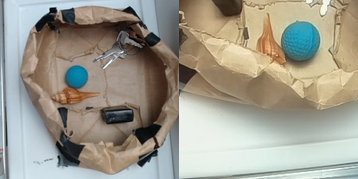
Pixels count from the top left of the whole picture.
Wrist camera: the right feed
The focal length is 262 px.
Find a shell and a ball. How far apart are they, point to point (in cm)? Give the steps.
Shell: pixel (270, 41), depth ≈ 28.0 cm
Ball: pixel (300, 41), depth ≈ 26.9 cm
Offset in the image plane ≈ 3.1 cm
Depth offset = 28.0 - 26.9 = 1.1 cm
Total distance = √(offset in the image plane² + depth offset²) = √(3.1² + 1.1²) = 3.3 cm
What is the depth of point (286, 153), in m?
0.29
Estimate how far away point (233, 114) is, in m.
0.29
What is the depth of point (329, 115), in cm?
29.1
